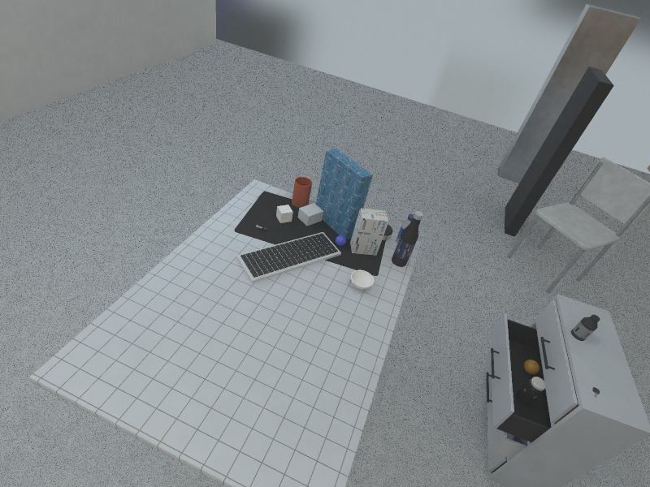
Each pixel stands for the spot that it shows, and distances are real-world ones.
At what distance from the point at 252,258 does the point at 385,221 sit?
485 mm

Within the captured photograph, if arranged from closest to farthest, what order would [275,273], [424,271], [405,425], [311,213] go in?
[275,273] → [311,213] → [405,425] → [424,271]

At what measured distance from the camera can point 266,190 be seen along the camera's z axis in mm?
1668

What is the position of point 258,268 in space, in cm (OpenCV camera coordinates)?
(-22.2, 8.3, 128.6)

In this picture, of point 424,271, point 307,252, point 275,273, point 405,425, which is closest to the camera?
point 275,273

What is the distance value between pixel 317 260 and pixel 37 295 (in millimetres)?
1653

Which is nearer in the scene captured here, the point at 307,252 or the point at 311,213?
the point at 307,252

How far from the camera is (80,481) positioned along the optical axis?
57.62 inches

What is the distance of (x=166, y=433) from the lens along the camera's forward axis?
0.873m

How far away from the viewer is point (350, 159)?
140.0 cm

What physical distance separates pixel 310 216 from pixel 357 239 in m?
0.219

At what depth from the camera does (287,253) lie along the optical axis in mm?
1364

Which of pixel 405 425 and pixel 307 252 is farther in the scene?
pixel 405 425

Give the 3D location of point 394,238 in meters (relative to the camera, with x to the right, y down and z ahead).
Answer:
(0.285, -0.022, 1.572)

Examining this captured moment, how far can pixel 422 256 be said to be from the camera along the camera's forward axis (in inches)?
112.40

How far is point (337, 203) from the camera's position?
146.6 centimetres

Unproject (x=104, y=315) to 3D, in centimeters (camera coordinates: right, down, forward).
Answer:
(-61.8, 20.1, 107.2)

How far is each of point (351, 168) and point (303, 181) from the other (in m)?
0.315

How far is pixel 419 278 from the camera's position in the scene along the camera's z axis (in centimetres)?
266.1

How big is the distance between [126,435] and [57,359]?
33.49 inches

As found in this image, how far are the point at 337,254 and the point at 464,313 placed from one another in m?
1.432

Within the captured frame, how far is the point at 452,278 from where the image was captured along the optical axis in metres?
2.722
